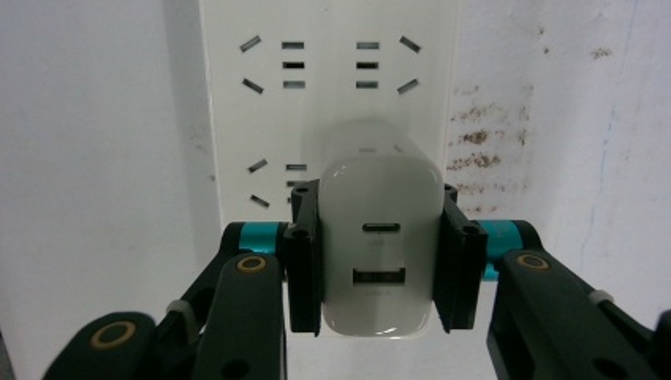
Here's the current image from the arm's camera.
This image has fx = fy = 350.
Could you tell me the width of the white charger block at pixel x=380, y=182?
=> approx. 3.0 cm
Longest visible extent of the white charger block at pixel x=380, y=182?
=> approx. 6.9 cm
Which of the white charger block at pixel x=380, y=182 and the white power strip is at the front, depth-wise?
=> the white charger block
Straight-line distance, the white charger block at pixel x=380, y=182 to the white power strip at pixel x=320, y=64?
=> approx. 5.4 cm
